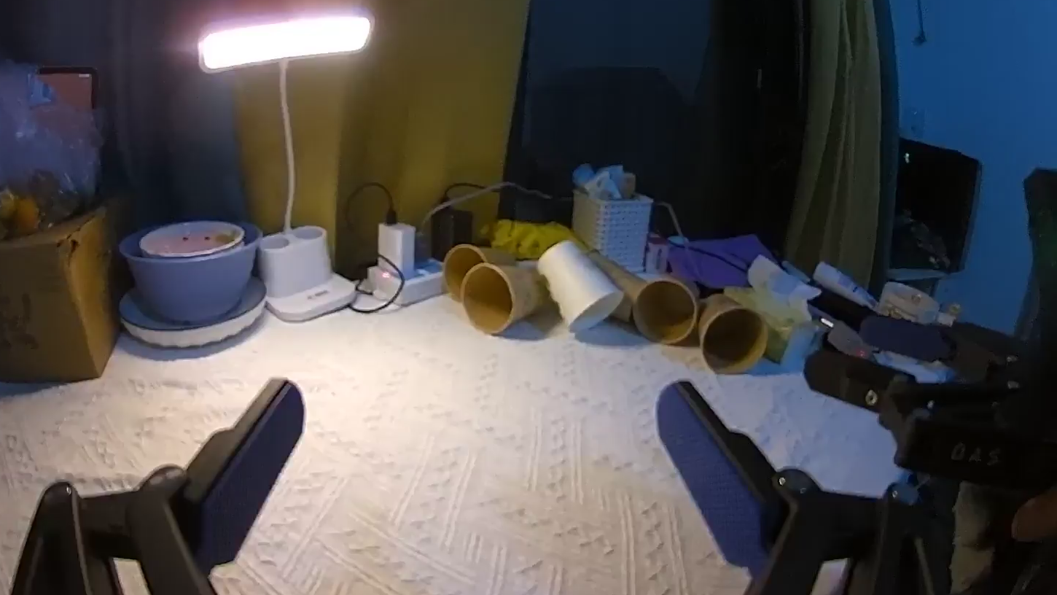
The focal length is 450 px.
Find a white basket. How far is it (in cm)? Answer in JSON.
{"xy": [615, 227], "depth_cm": 63.2}
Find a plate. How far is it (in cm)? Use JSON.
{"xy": [181, 240], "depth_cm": 43.3}
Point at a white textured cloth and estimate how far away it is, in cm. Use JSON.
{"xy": [481, 510], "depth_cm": 24.5}
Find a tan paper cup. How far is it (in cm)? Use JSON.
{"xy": [461, 253], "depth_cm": 53.9}
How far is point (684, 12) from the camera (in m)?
0.974
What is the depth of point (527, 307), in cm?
47.2
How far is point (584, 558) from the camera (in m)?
0.209
